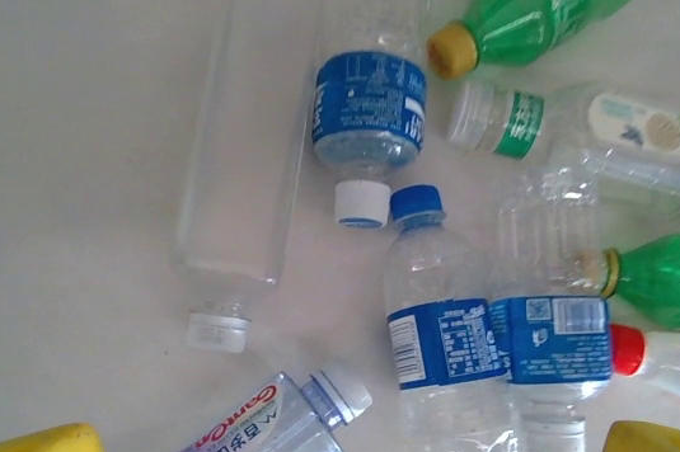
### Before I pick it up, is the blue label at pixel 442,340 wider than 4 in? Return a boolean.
false

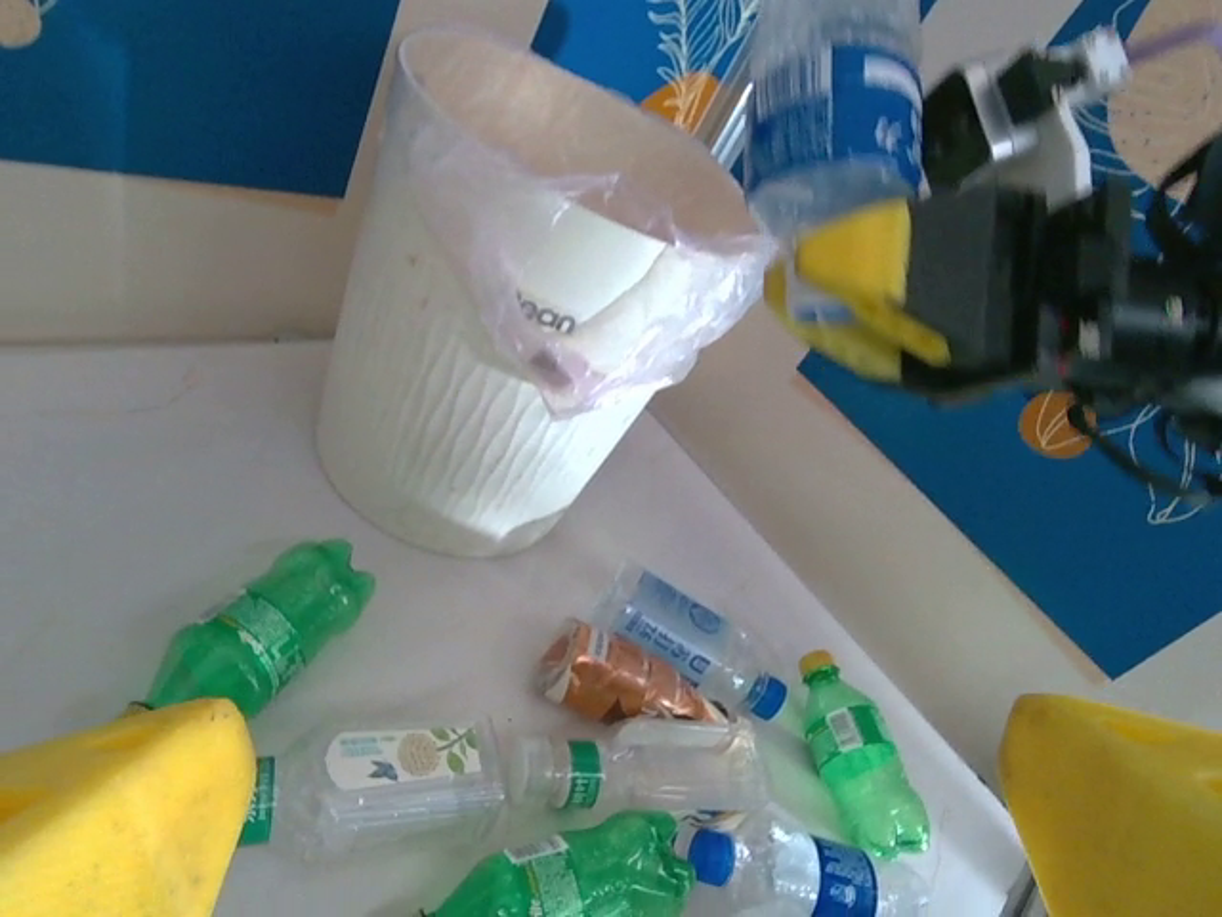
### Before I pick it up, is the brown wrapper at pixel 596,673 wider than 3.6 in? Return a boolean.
false

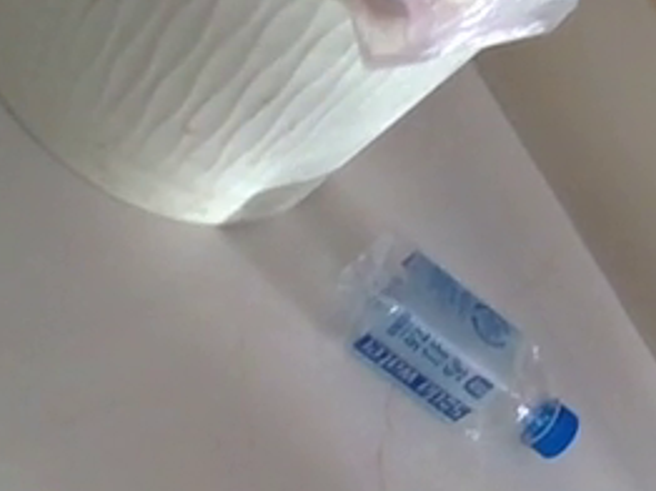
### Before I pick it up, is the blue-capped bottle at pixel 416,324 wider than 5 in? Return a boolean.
false

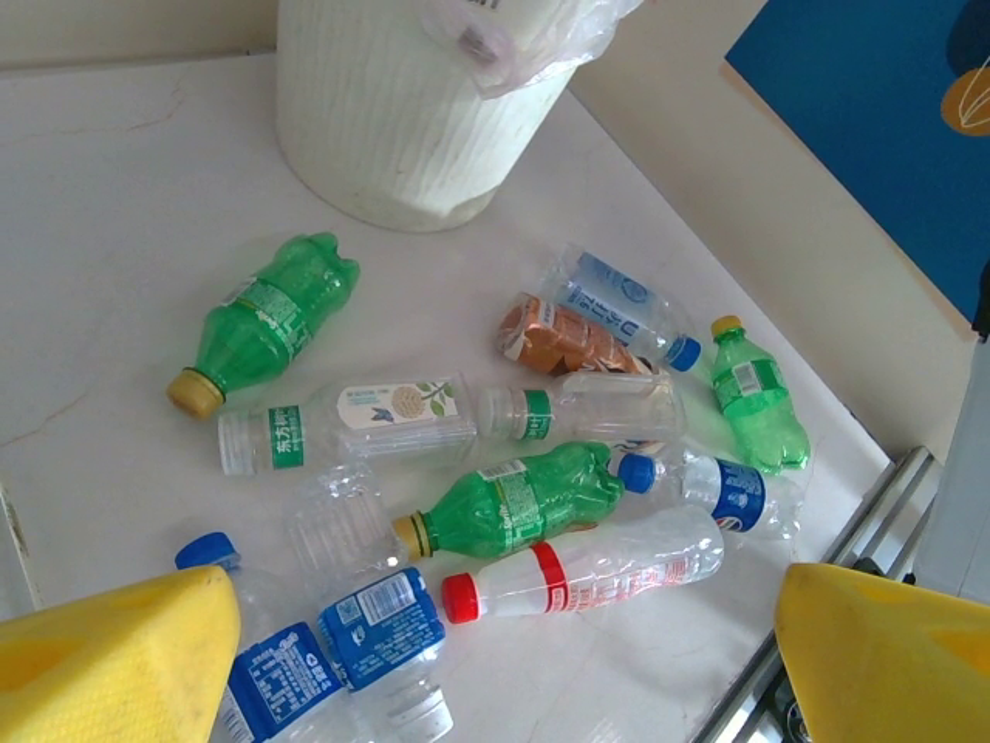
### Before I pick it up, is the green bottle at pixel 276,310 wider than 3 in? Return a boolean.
false

